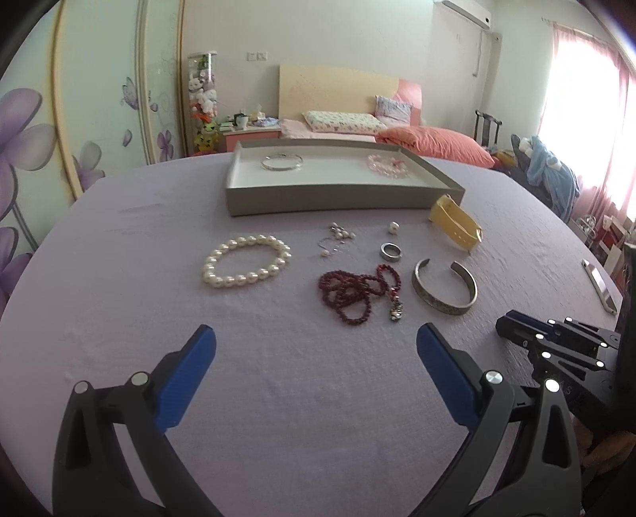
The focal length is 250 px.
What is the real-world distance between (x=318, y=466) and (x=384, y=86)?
2.679 metres

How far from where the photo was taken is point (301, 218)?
0.268 metres

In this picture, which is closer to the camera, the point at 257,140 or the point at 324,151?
the point at 257,140

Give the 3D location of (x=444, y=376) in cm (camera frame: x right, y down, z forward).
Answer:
(5.0, 4.6, 7.8)

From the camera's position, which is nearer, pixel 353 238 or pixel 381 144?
pixel 353 238

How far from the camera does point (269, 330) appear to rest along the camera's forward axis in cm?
16.3

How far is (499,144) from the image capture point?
214.6cm

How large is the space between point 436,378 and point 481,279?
185 mm

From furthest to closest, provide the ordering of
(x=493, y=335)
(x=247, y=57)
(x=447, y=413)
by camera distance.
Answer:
(x=247, y=57) → (x=493, y=335) → (x=447, y=413)

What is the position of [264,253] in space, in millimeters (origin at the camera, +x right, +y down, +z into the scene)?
(-48, -6, 221)

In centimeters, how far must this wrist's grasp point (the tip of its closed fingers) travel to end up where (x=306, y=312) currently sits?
4.7

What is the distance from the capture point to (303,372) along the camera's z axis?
142mm

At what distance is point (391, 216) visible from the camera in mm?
290

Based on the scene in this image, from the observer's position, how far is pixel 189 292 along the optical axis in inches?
7.08

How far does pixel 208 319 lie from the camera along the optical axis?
16.3 centimetres

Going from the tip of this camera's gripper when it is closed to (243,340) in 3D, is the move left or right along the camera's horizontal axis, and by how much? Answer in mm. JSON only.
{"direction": "left", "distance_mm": 50}

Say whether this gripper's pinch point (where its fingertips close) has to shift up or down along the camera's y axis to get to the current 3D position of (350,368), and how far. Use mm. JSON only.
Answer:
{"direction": "down", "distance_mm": 36}

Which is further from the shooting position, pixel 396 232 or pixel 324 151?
pixel 324 151

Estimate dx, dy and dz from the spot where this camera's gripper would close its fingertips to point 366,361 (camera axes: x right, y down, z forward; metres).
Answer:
(0.033, 0.033, 0.020)

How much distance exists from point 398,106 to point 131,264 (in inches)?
100.04

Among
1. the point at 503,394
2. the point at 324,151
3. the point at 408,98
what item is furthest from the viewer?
the point at 408,98

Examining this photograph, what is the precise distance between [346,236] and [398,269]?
2.46 inches

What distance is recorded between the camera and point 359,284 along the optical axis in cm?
19.1

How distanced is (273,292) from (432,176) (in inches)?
13.62

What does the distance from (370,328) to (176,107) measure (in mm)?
2242

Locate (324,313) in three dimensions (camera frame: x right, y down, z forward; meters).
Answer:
(0.005, 0.040, 0.178)

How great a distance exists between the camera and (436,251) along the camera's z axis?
0.246m
